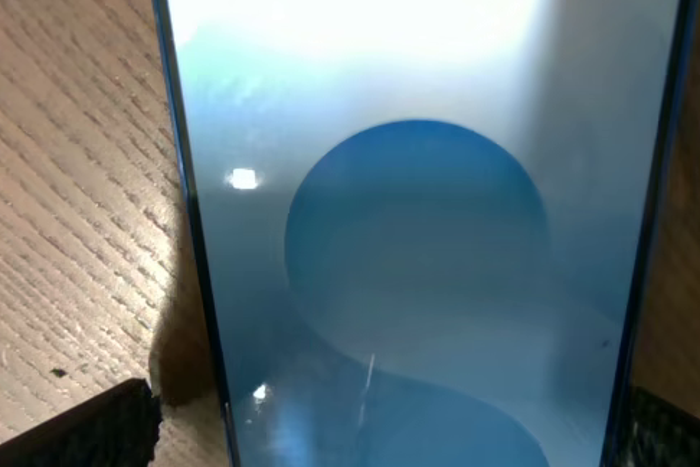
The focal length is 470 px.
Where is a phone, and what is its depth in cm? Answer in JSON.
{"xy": [425, 124], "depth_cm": 7.7}
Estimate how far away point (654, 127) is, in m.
0.078
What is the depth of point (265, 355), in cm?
9.4
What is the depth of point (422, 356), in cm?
9.2
